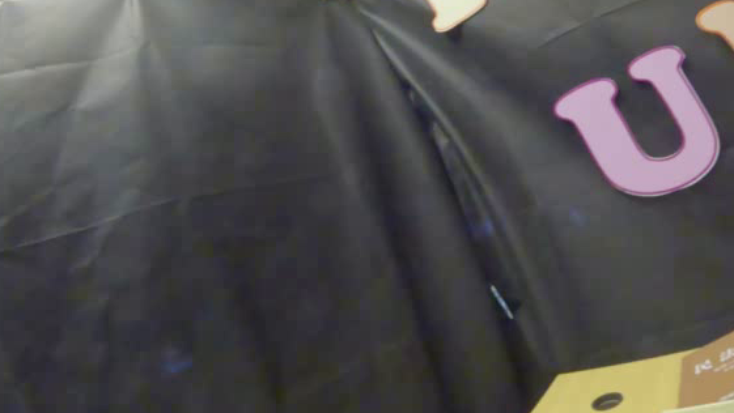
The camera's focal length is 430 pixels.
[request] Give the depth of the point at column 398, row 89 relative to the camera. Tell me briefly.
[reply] 1159 mm from the camera.
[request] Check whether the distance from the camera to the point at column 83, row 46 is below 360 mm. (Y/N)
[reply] N
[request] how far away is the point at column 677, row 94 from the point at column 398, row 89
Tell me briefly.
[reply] ~717 mm
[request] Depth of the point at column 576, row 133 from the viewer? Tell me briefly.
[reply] 915 mm.
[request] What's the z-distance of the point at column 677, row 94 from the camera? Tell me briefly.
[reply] 719 mm from the camera.
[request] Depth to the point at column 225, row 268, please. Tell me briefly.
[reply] Somewhere near 677 mm.
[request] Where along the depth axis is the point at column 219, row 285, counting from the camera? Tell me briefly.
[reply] Its depth is about 658 mm.
